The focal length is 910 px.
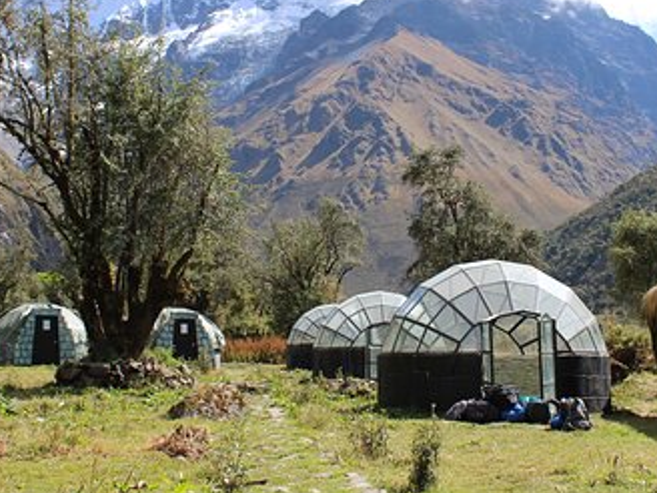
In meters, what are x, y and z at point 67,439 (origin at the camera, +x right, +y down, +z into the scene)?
(-3.54, 2.61, 12.63)

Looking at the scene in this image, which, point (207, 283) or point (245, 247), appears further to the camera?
point (207, 283)

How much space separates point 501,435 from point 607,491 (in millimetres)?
5623

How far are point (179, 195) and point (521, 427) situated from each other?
499 inches

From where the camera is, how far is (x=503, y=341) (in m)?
20.3

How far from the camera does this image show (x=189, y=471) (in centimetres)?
1013

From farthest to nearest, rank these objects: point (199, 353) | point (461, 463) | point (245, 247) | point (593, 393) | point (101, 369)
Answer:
point (199, 353) → point (245, 247) → point (101, 369) → point (593, 393) → point (461, 463)

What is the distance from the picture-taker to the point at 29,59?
25.3 meters

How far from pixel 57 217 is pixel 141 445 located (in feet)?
47.3

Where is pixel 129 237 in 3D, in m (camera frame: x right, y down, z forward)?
(-5.28, -0.25, 24.35)

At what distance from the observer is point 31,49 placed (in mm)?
24985

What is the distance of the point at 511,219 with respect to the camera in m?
55.4

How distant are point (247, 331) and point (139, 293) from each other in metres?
35.3

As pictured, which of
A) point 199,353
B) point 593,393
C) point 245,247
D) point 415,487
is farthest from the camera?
point 199,353

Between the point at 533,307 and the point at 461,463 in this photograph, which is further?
the point at 533,307

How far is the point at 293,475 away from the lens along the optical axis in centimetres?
1034

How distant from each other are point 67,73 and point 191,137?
3835 millimetres

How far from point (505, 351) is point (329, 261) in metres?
43.6

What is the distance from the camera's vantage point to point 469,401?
696 inches

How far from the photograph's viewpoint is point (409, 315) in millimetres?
20797

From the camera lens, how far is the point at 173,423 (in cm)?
1606

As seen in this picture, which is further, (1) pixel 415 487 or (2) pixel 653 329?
(2) pixel 653 329

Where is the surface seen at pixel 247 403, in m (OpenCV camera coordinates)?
(-1.87, 3.64, 21.47)
